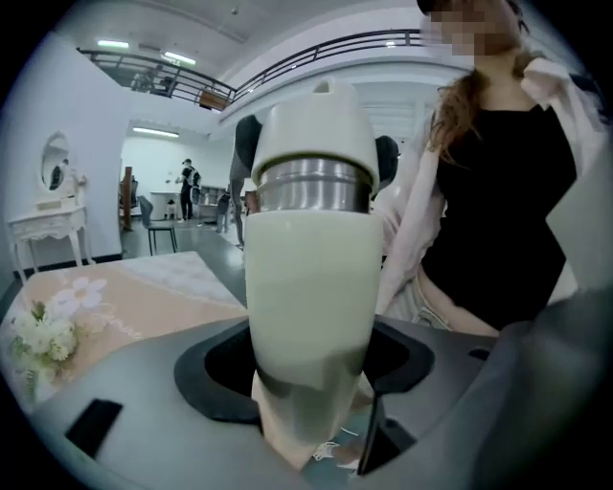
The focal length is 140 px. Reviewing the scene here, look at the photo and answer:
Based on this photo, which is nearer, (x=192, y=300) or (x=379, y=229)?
(x=379, y=229)

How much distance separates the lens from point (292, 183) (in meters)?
0.063

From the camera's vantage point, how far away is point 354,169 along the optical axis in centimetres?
6.5

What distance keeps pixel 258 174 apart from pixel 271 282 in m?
0.051

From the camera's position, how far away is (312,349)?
0.203 ft

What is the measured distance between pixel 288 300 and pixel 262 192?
5.6 centimetres

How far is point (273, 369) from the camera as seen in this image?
0.070m

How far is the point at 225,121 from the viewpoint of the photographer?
239.6 cm

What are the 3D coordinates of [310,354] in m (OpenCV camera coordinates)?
(0.002, 0.055, 0.062)

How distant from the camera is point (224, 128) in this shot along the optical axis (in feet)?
8.308

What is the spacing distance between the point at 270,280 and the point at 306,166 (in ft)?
0.178

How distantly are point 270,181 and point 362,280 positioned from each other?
0.066m

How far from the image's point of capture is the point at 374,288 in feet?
0.228

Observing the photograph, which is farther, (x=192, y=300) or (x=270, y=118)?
(x=192, y=300)

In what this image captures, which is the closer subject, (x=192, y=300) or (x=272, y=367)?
(x=272, y=367)

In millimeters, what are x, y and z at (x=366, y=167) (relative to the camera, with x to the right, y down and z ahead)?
(30, -40, 66)

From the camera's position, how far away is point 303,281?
0.059 m
